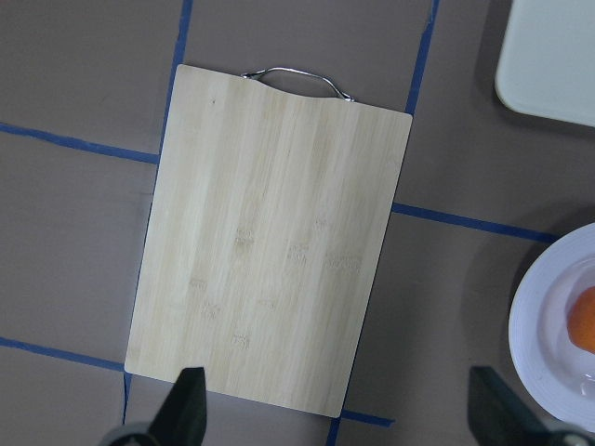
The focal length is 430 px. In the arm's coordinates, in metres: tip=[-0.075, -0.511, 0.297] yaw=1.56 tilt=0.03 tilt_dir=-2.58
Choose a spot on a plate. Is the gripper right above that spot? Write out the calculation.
Plate: at (556, 371)
Spot straight below the gripper: (319, 256)
Gap right in the picture ≈ 0.245 m
Gap up in the picture ≈ -0.124 m
Picture right, in the arm's axes = (cos(yaw), sin(yaw)) = (cos(1.56), sin(1.56)) = (0.011, 1.000)
Picture up, in the arm's axes = (-sin(yaw), cos(yaw)) = (-1.000, 0.011)
Move = gap right × picture right + gap up × picture up = 0.245 × (0.011, 1.000) + (-0.124) × (-1.000, 0.011) = (0.127, 0.244) m
Goal = tip + move = (-0.075, -0.511) + (0.127, 0.244) = (0.052, -0.267) m
Distance to move = √(0.127² + 0.244²) = 0.275 m
Lined up (within 0.02 m)? 0.275 ≥ 0.02, so no
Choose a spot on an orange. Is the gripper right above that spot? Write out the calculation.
Orange: at (581, 318)
Spot straight below the gripper: (319, 256)
Gap right in the picture ≈ 0.266 m
Gap up in the picture ≈ -0.066 m
Picture right, in the arm's axes = (cos(yaw), sin(yaw)) = (cos(1.56), sin(1.56)) = (0.011, 1.000)
Picture up, in the arm's axes = (-sin(yaw), cos(yaw)) = (-1.000, 0.011)
Move = gap right × picture right + gap up × picture up = 0.266 × (0.011, 1.000) + (-0.066) × (-1.000, 0.011) = (0.069, 0.265) m
Goal = tip + move = (-0.075, -0.511) + (0.069, 0.265) = (-0.006, -0.246) m
Distance to move = √(0.069² + 0.265²) = 0.274 m
Lined up (within 0.02 m)? 0.274 ≥ 0.02, so no
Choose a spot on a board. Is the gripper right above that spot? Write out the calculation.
Board: at (275, 186)
Spot straight below the gripper: (319, 256)
Gap right in the picture ≈ -0.044 m
Gap up in the picture ≈ 0.074 m
Picture right, in the arm's axes = (cos(yaw), sin(yaw)) = (cos(1.56), sin(1.56)) = (0.011, 1.000)
Picture up, in the arm's axes = (-sin(yaw), cos(yaw)) = (-1.000, 0.011)
Move = gap right × picture right + gap up × picture up = -0.044 × (0.011, 1.000) + 0.074 × (-1.000, 0.011) = (-0.074, -0.043) m
Goal = tip + move = (-0.075, -0.511) + (-0.074, -0.043) = (-0.149, -0.554) m
Distance to move = √((-0.074)² + (-0.043)²) = 0.086 m
Lined up (within 0.02 m)? 0.086 ≥ 0.02, so no
